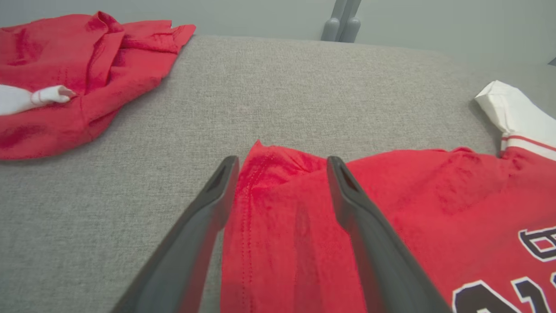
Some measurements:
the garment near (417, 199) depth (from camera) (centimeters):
15.2
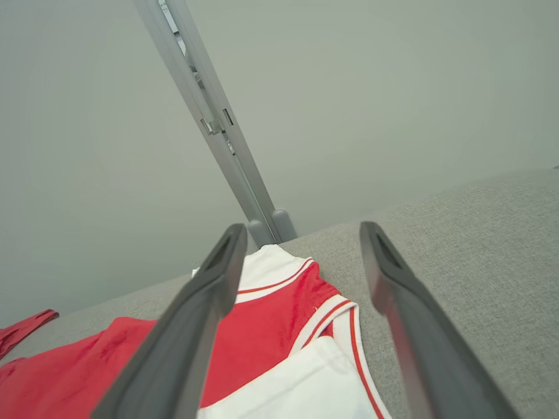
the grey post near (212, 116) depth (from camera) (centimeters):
54.0
